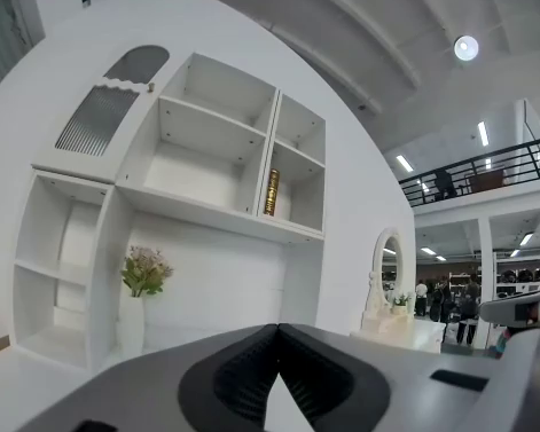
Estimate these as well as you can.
How far does the point at (245, 130) lie from the point of view of this shot in cm? Answer in a sentence.
Seen from the camera, the point at (245, 130) lies at a depth of 59.8 centimeters.
At what distance from the camera does the point at (281, 237) appear in cm? Answer in a sentence.
Measured from the camera, the point at (281, 237) is 71.1 centimeters away.
what depth is the point at (132, 162) at
Measure in cm. Answer in a sentence.
The estimated depth of the point at (132, 162) from the camera is 44.4 centimeters.
Distance, the point at (337, 254) to the point at (132, 162) in cm? Answer in a sentence.
Between the point at (337, 254) and the point at (132, 162), the distance is 107.5 centimeters.
I need to know: is the point at (279, 290) nearer the camera than the point at (275, 328) is? Write 1 for yes and 0 for no.
0
What's the as-the-crow-flies distance from the point at (279, 290) to the point at (275, 328) in cm? Answer in a sentence.
A straight line from the point at (279, 290) to the point at (275, 328) would be 73.9 centimeters long.
